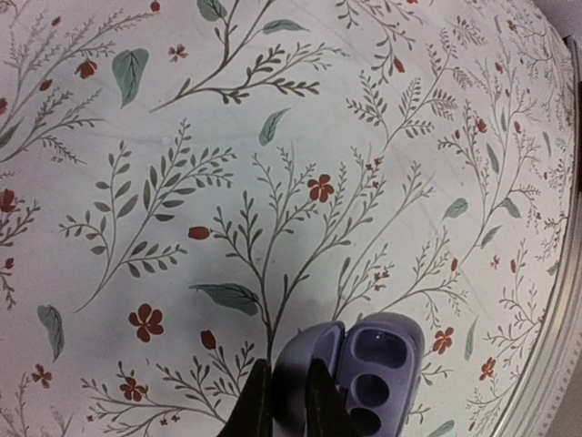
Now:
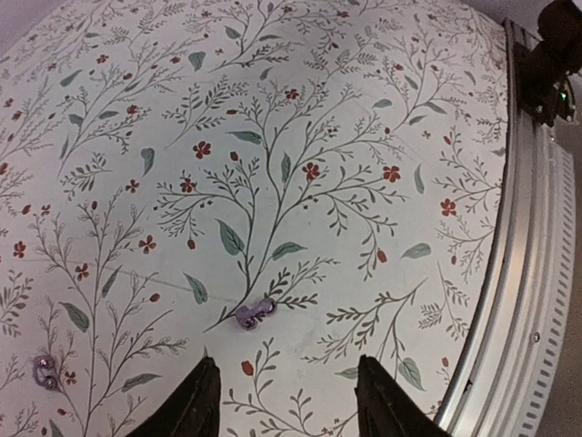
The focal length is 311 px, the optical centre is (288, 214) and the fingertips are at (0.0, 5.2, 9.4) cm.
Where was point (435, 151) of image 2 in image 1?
[498, 289]
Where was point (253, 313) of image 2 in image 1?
out of view
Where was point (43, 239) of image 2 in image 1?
out of view
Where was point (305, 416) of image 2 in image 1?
out of view
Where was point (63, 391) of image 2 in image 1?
out of view
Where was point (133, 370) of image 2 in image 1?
out of view
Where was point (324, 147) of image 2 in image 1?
[363, 313]
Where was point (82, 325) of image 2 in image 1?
out of view
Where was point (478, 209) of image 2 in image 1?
[514, 360]
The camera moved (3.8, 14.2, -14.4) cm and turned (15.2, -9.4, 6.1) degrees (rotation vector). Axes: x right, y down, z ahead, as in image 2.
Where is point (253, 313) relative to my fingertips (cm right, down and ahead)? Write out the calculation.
In image 1: out of view, so can't triangulate
Depth: about 20.7 cm
Right of the camera: about -2.4 cm
Down from the camera: about 6.9 cm
Offset = (right, down, depth) - fingertips = (-2.4, 6.9, 20.7) - (0.0, 5.2, 9.4) = (-2.4, 1.7, 11.3) cm
If I closed now, would that point be between the fingertips? no
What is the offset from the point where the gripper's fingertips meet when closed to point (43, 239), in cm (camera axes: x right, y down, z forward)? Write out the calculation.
In image 1: out of view, so can't triangulate
Depth: about 21.4 cm
Right of the camera: about -21.6 cm
Down from the camera: about 2.3 cm
Offset = (right, down, depth) - fingertips = (-21.6, 2.3, 21.4) - (0.0, 5.2, 9.4) = (-21.6, -2.9, 12.0) cm
If I closed now, would that point be between the fingertips? no
